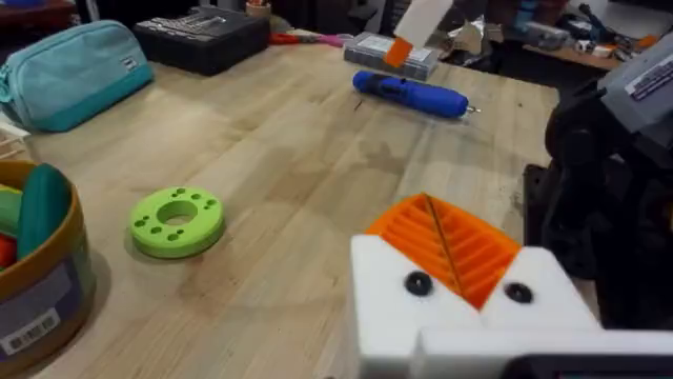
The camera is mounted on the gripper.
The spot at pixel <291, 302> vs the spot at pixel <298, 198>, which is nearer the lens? The spot at pixel <291, 302>
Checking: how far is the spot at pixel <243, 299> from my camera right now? Around 33.0cm
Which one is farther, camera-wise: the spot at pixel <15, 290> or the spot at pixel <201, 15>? The spot at pixel <201, 15>
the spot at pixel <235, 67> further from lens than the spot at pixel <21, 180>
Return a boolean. True
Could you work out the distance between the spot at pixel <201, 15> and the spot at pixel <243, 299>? Around 65.8cm
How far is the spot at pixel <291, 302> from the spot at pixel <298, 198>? Around 14.4cm
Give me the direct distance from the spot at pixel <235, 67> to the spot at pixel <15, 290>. Around 59.5cm
